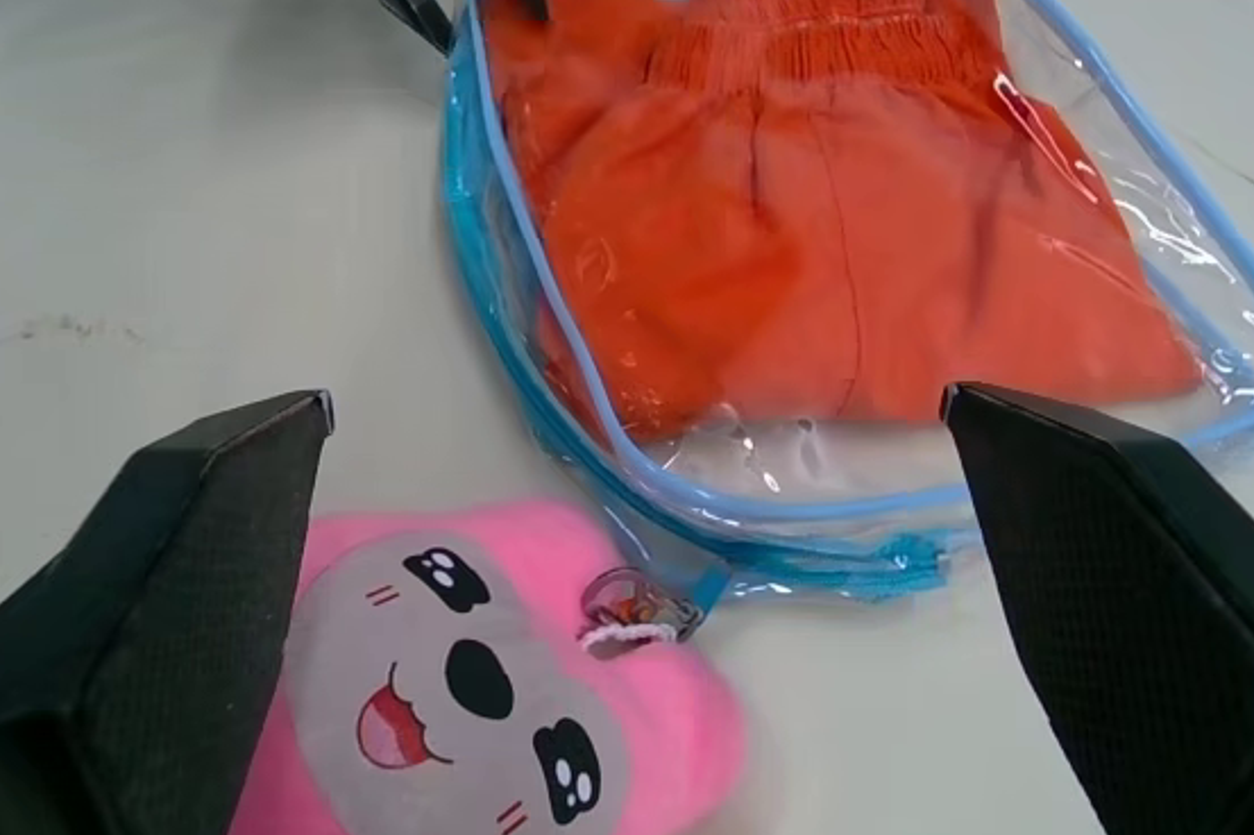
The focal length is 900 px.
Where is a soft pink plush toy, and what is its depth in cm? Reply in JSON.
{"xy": [452, 749], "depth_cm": 13.4}
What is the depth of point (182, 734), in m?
0.065
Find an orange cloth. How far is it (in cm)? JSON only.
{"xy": [806, 205], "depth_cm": 25.1}
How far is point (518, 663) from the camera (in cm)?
14.9
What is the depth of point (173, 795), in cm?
6.4
